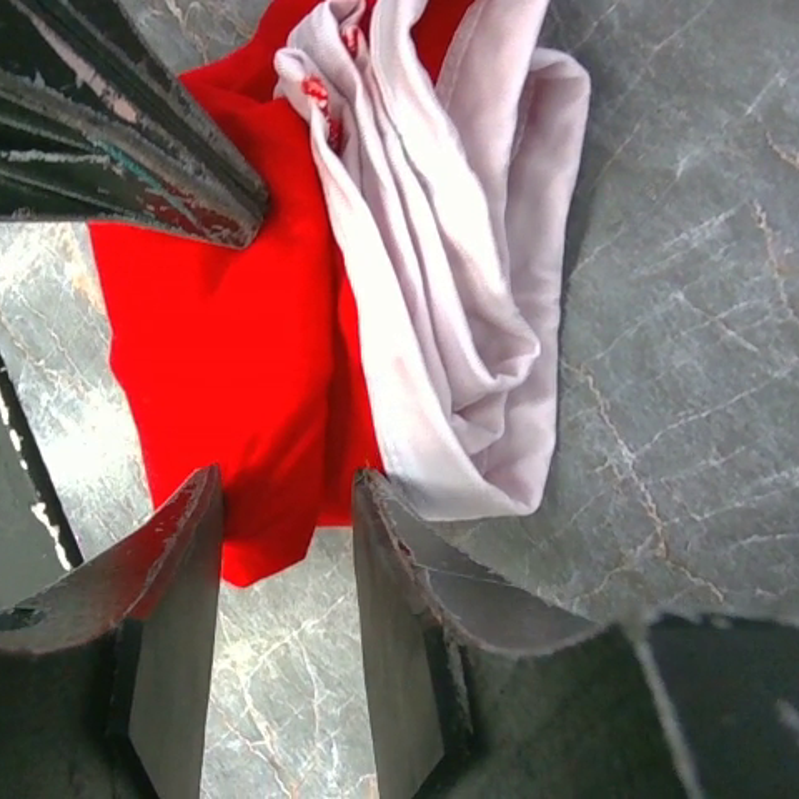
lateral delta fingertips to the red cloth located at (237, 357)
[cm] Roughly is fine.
1 cm to the left.
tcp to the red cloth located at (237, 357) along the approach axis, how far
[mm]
Approximately 25 mm.
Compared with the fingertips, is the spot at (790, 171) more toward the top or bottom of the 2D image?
Top.
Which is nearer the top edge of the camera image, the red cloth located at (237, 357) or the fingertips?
The red cloth located at (237, 357).
